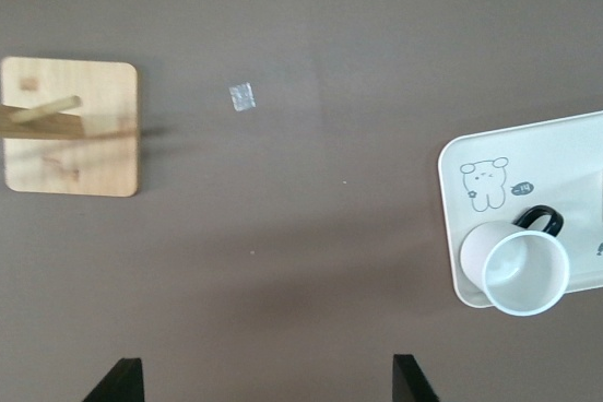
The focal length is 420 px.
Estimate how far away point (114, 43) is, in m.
0.503
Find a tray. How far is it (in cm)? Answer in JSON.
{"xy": [459, 175], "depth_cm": 52.4}
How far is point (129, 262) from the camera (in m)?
0.540
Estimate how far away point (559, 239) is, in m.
0.538
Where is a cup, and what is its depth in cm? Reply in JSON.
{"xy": [527, 272], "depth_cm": 53.6}
